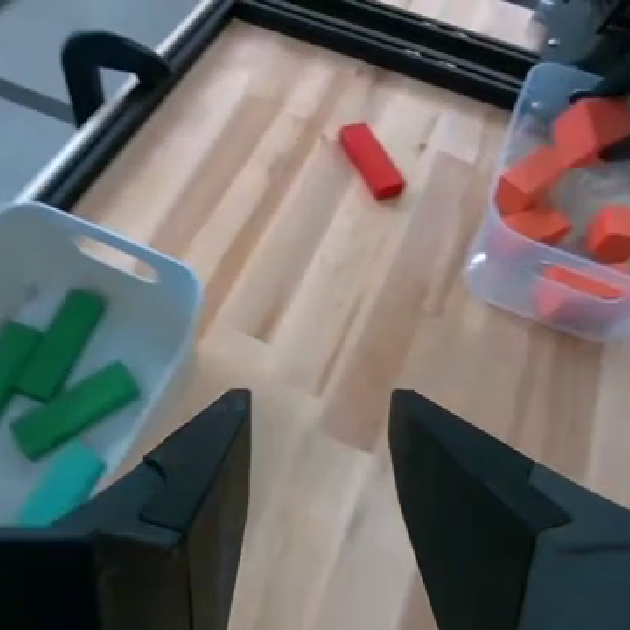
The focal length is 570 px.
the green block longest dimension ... 8.0 cm
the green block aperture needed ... 2.7 cm
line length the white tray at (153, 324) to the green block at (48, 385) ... 7.6 cm
